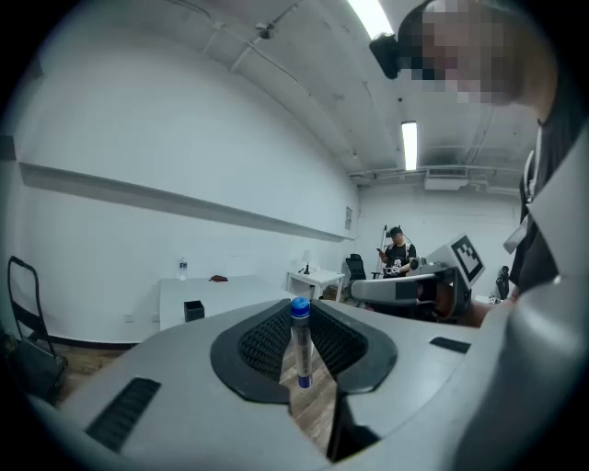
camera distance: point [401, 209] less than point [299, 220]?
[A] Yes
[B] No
B
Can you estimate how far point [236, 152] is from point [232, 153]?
0.04 m
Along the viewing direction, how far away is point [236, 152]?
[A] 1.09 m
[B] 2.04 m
A
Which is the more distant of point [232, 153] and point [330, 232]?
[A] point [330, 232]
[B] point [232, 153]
A
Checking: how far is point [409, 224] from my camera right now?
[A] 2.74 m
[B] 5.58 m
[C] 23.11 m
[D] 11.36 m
A
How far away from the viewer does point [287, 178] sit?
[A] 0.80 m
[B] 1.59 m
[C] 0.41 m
B
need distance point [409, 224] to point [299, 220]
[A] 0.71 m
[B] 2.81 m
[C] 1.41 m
B
